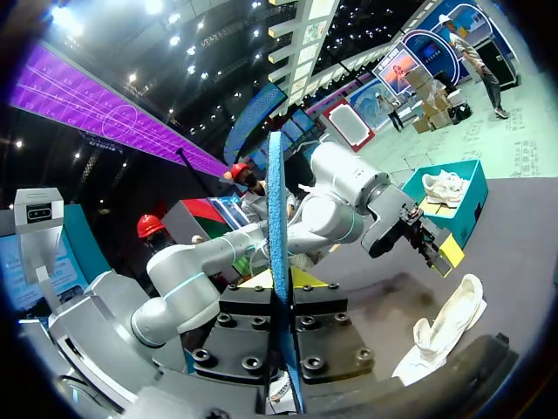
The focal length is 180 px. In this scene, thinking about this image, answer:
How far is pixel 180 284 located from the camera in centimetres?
31.1

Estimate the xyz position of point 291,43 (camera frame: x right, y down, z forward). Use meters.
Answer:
(0.350, -6.360, 5.446)

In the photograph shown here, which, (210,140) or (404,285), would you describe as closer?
(404,285)

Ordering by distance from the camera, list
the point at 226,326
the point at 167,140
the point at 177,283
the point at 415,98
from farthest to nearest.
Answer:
1. the point at 167,140
2. the point at 415,98
3. the point at 177,283
4. the point at 226,326

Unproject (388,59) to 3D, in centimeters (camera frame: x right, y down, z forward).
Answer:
(433.2, -579.1, 497.9)

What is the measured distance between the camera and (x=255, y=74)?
6.36 m

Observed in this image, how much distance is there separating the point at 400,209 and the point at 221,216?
663.7 centimetres

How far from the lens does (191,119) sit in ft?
21.02

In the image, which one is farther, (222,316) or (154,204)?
(154,204)

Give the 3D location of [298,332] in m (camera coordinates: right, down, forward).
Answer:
(0.007, 0.056, 0.064)

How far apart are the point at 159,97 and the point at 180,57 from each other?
155.4 centimetres

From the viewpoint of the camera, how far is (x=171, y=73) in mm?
3987

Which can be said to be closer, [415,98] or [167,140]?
[415,98]

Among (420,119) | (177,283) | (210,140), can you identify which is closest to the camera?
(177,283)

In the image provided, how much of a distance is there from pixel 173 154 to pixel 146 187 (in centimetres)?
202.7

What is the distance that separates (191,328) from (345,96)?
9.13m

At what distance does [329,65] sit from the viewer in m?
7.11

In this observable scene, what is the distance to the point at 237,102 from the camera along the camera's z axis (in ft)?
24.04

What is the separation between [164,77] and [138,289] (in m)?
6.35

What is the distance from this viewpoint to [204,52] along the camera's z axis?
4078 millimetres

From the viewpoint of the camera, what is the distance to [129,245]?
4.90 meters

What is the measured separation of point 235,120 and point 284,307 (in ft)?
30.05

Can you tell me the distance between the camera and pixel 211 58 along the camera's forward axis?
4443 mm
